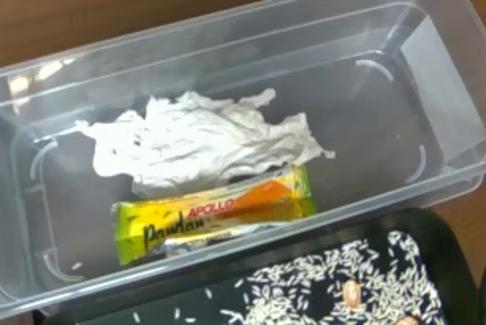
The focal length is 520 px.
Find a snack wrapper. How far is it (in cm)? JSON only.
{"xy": [171, 225], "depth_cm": 33.9}
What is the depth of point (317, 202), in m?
0.371
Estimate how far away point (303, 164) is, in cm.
36.1
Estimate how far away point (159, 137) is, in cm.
37.0
